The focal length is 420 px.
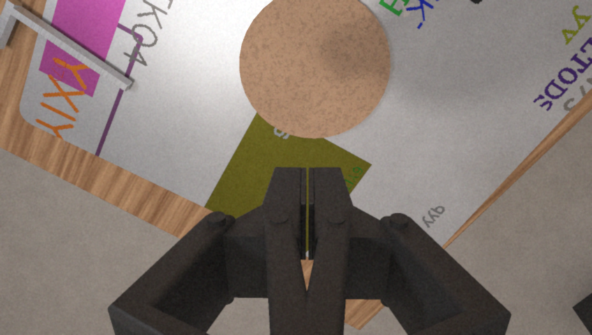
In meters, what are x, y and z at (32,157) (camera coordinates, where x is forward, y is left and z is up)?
(0.307, 0.190, 0.007)

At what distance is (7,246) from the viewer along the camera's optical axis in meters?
1.36

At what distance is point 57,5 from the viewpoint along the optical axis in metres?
0.26

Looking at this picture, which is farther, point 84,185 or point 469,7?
point 84,185

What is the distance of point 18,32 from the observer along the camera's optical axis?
0.869 feet

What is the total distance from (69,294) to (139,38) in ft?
4.79

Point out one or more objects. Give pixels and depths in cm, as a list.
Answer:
- hex key (58, 39): 25.7 cm
- coaster (314, 65): 26.1 cm

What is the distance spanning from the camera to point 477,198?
0.30 m

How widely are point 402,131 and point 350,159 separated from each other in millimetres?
39

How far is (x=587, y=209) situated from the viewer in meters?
1.20

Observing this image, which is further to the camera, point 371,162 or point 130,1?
point 371,162

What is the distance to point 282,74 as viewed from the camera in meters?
0.26

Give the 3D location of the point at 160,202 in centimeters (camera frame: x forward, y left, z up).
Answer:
(32.0, 10.2, -2.7)

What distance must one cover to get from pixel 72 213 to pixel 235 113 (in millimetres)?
1206

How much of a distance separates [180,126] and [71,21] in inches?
3.52

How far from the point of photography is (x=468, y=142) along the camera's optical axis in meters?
0.28

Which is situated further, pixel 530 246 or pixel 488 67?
pixel 530 246

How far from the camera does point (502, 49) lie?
255 millimetres
